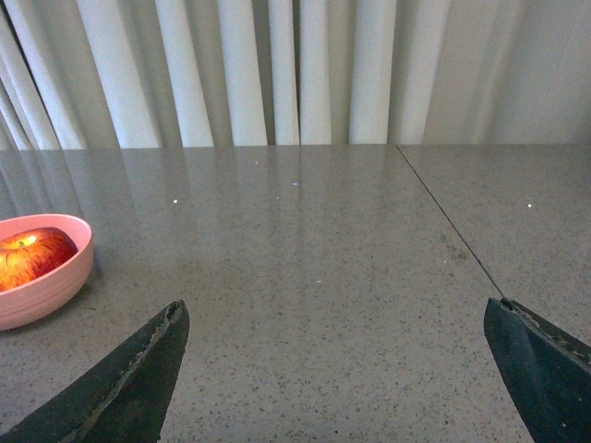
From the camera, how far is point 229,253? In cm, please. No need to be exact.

40 cm

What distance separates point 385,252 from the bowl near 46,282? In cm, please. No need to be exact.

31 cm

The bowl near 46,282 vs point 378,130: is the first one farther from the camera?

no

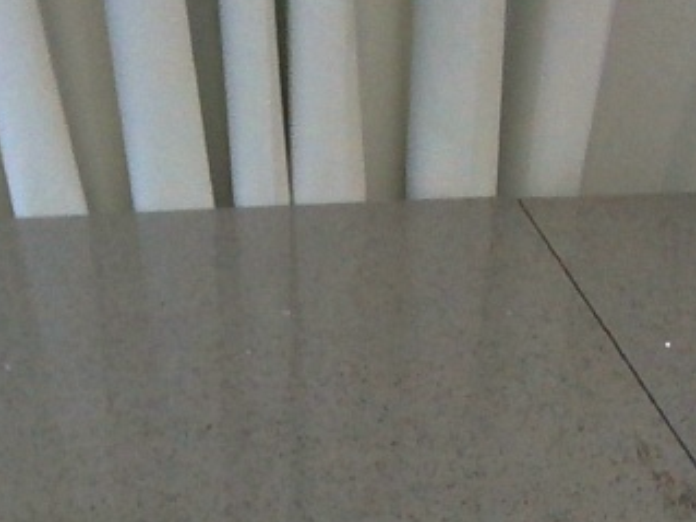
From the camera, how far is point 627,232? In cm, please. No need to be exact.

68 cm

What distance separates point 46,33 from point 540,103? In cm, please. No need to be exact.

39 cm

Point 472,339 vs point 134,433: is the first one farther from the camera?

yes

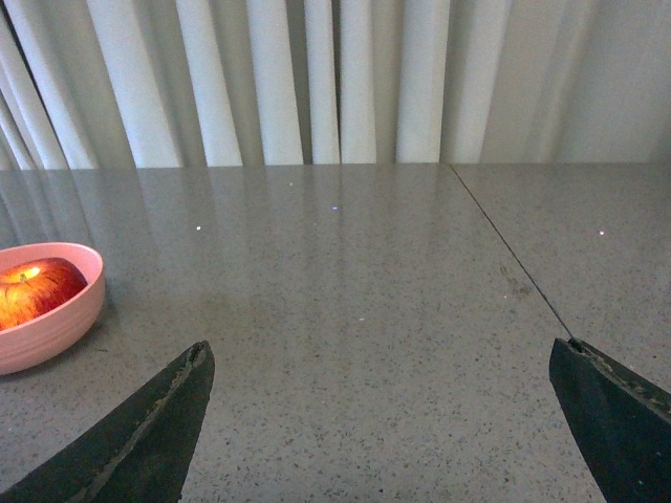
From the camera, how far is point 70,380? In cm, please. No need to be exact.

30 cm

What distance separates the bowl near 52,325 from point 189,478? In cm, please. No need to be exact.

14 cm

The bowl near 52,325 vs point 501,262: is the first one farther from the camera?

no

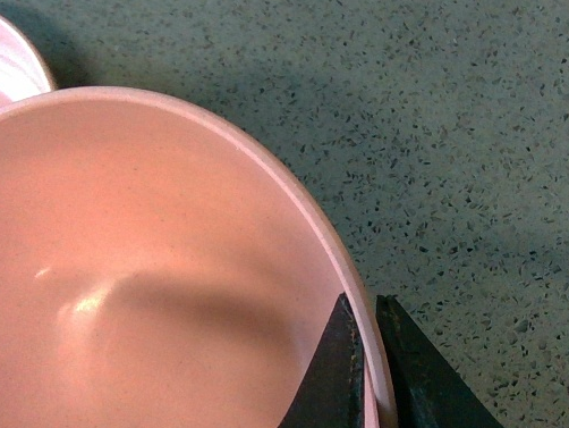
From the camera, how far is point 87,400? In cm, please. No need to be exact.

14 cm

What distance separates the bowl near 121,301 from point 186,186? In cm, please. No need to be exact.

5 cm

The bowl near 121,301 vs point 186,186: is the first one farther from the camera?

yes

